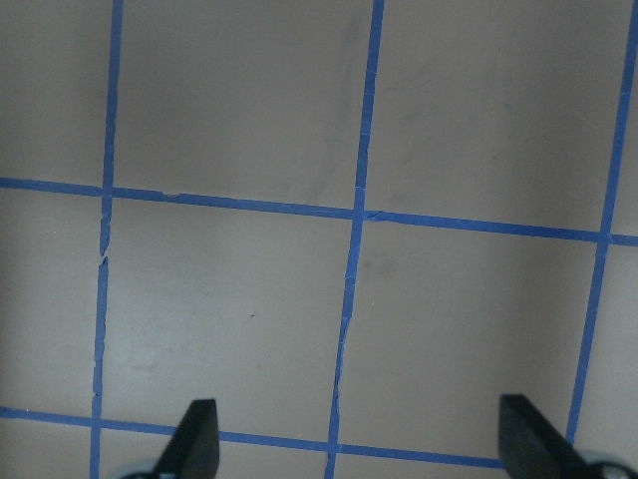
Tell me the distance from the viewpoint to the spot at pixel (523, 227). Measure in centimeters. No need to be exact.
Somewhere near 45 centimeters.

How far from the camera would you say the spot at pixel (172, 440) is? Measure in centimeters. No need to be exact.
Roughly 12 centimeters from the viewpoint.

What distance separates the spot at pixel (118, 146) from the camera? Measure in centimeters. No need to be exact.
Depth: 45 centimeters.

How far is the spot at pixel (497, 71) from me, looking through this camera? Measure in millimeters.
Around 430 millimeters.

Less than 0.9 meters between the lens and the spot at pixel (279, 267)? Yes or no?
yes

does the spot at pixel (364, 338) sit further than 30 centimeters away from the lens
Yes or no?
yes

